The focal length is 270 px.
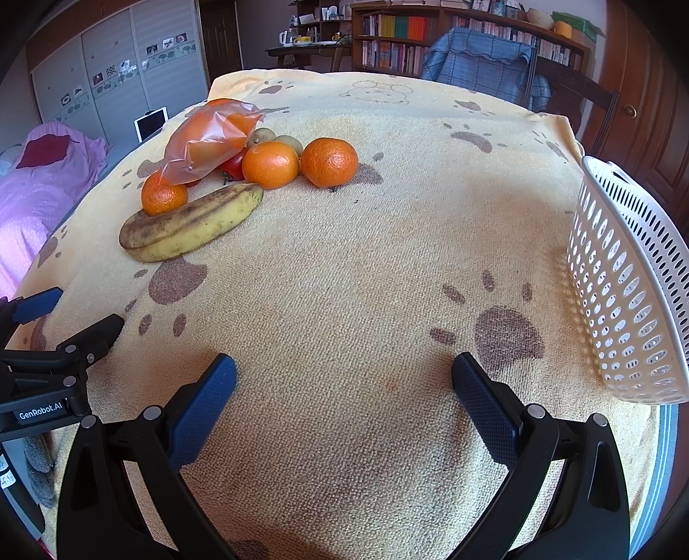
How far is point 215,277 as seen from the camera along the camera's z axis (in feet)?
0.461

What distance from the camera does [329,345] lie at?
11.7cm

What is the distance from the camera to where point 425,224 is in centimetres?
15.9

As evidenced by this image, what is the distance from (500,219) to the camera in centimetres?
16.2

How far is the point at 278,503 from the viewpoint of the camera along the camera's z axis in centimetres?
7.6

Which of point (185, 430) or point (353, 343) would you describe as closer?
point (185, 430)

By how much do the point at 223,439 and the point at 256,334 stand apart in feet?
0.173

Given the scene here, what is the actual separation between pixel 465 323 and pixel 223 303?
125mm

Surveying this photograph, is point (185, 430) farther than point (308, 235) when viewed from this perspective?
No

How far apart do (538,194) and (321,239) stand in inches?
7.82

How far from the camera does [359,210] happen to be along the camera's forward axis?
0.550 ft

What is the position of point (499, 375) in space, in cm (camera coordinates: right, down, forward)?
(7.5, 4.4, 10.4)

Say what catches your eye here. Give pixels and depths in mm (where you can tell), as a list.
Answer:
- blue cover (482, 60)
- red tomato (235, 167): 179 mm
- orange plastic bag (208, 140): 133 mm
- spotted brown-yellow banana (189, 223): 135 mm
- white perforated basket (624, 284)

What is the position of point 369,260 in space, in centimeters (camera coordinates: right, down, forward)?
(1.5, -1.2, 14.4)

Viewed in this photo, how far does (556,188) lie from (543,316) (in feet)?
0.558

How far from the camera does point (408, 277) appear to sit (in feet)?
0.451

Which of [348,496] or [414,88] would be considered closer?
[348,496]

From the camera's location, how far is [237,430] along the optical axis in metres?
0.094
